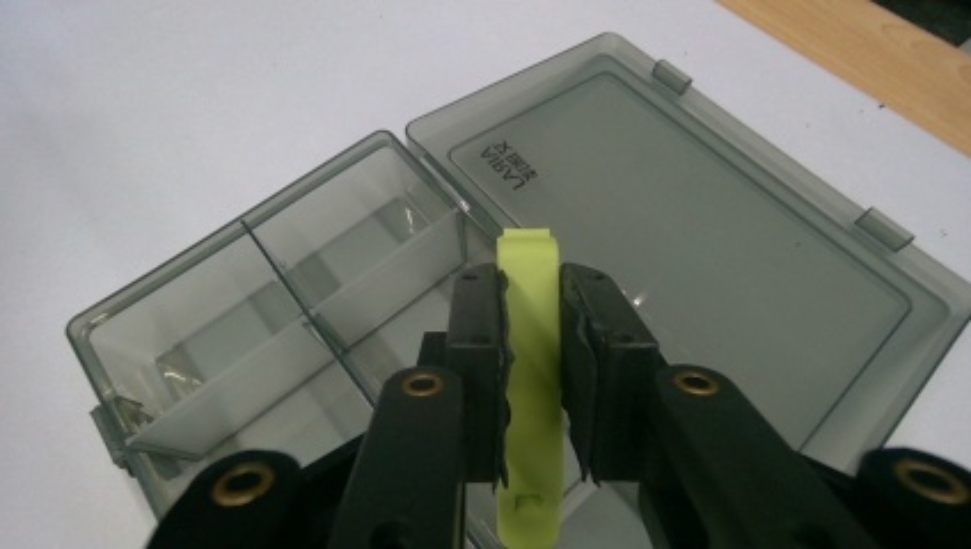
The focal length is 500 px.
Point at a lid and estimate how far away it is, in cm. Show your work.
Location: (786, 291)
Opposite edges: (493, 87), (919, 388)
Size in the image = sqrt((919 - 493)^2 + (388 - 87)^2) = 522 px
Physical size: about 21.6 cm
Depth = focal length * physical size / size in the image = 500 * 21.6 / 522 = 20.7 cm
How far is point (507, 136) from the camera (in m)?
0.230
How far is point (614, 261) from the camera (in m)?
0.209
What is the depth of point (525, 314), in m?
0.088
